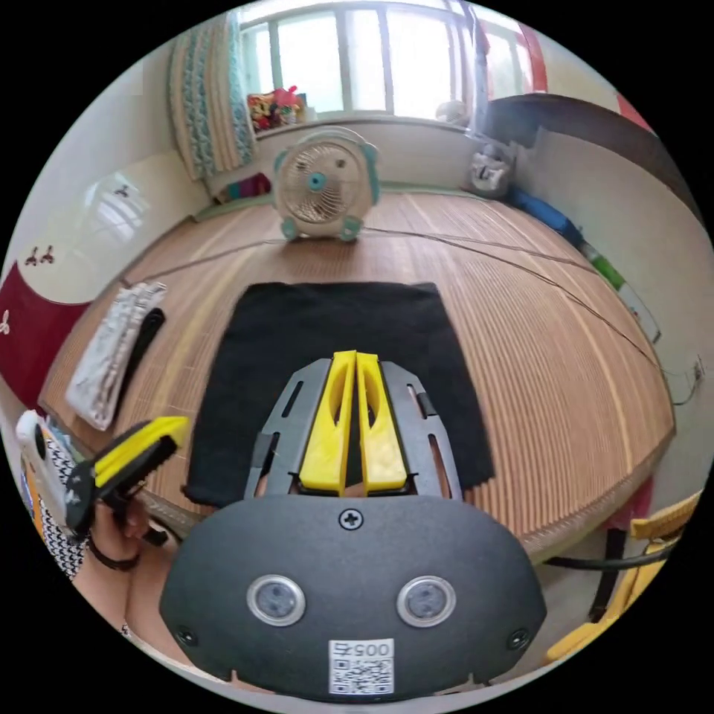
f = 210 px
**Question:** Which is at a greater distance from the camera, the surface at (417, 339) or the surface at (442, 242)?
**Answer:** surface at (442, 242)

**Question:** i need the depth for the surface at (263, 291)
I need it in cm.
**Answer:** 44.5

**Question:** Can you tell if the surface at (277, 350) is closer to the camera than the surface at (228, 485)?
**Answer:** No.

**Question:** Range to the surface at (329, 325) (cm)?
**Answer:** 37.1

